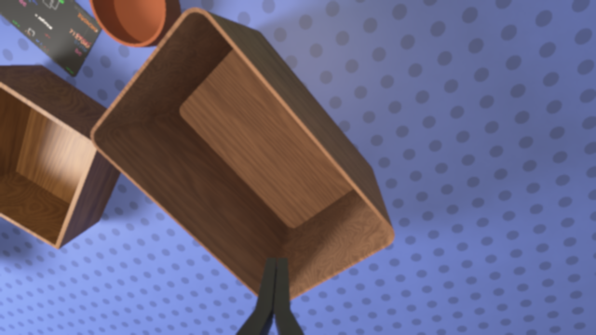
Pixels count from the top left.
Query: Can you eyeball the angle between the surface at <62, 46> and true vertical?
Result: 90 deg
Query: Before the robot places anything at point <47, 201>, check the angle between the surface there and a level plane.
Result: 90 deg
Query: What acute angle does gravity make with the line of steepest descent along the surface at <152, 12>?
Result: 90 deg
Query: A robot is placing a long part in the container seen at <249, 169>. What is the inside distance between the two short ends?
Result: 0.146 m
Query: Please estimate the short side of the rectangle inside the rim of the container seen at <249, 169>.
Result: 0.093 m
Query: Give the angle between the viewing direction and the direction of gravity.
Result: 23 deg
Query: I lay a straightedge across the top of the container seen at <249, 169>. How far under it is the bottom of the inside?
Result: 0.086 m
